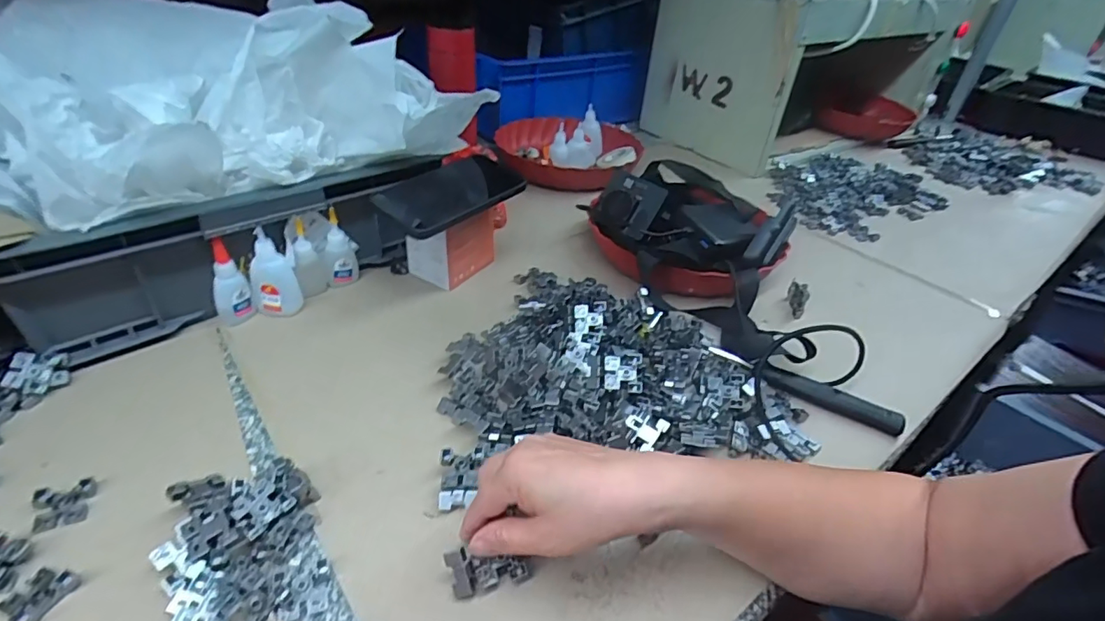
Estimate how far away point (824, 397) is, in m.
0.493
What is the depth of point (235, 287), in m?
0.499
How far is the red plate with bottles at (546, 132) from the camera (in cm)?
90.6
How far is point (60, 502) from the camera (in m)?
0.360
